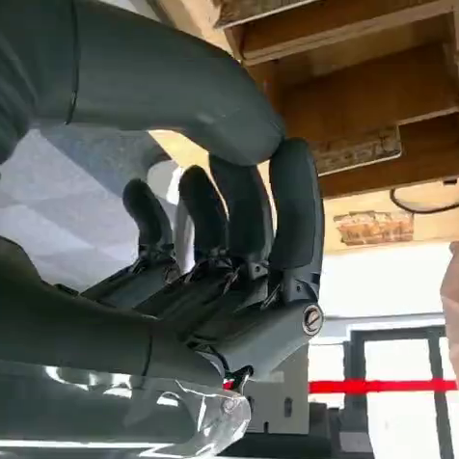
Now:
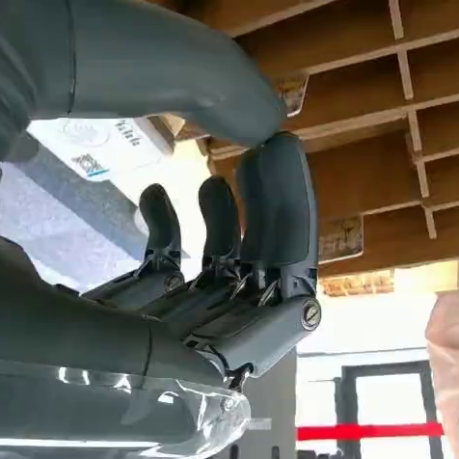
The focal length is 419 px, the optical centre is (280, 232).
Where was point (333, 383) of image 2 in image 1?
[342, 346]
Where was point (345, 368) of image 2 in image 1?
[354, 333]
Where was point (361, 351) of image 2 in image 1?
[371, 316]
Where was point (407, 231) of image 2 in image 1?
[442, 145]
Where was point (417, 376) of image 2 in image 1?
[425, 342]
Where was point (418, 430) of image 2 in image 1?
[425, 385]
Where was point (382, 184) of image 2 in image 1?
[419, 92]
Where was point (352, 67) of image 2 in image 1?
out of view
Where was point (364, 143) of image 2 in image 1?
[400, 54]
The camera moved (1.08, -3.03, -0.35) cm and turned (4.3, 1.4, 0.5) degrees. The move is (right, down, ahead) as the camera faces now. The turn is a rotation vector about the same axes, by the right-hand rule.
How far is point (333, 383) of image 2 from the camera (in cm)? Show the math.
In image 1: (342, 346)
Lens distortion: small
Corrected for the turn = (342, 346) rotated by (-4.3, -1.4, -0.5) degrees = (334, 380)
Shift in y = 380 - 383 = -3 px, too small to triangulate
Estimated depth: about 341.9 cm
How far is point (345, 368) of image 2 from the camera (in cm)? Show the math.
In image 1: (354, 333)
Lens distortion: small
Corrected for the turn = (354, 333) rotated by (-4.3, -1.4, -0.5) degrees = (346, 366)
Shift in y = 366 - 368 = -2 px, too small to triangulate
Estimated depth: about 344.2 cm
